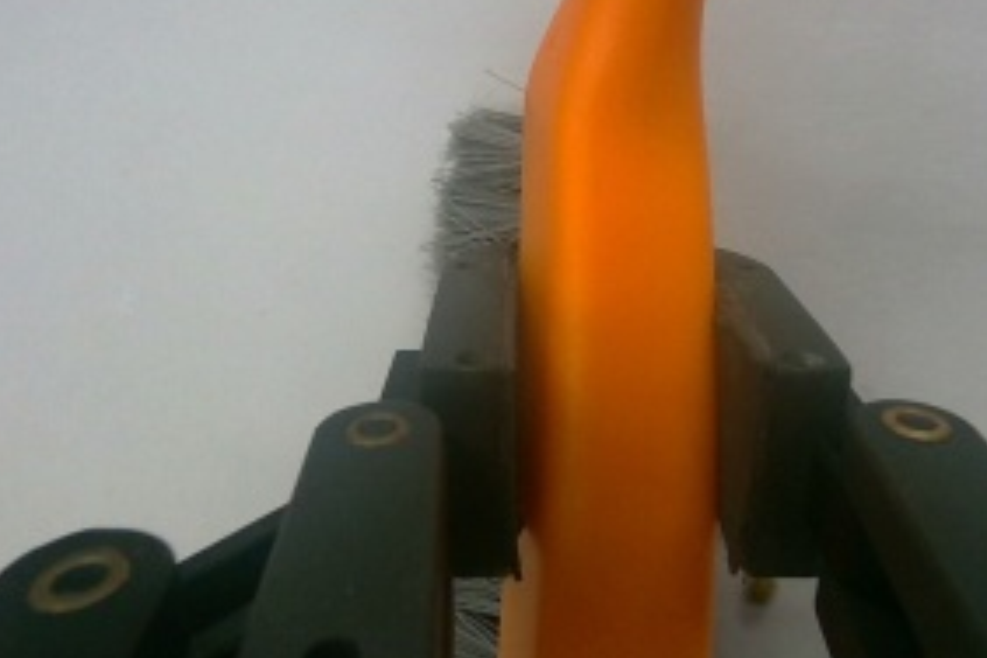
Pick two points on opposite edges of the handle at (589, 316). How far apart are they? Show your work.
Physical span ~ 2.2 cm
Endpoints: (519, 314), (711, 322)
Apparent span = sqrt((711 - 519)**2 + (322 - 314)**2) = 192 px
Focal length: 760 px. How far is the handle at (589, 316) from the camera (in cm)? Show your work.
Distance from the camera = focal length * physical span / apparent span = 760 * 2.2 / 192 = 8.7 cm
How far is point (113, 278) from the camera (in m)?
0.180
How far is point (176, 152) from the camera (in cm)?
18.5
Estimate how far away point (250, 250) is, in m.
0.171
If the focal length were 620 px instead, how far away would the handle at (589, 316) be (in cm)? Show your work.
Distance from the camera = focal length * physical span / apparent span = 620 * 2.2 / 192 = 7.1 cm
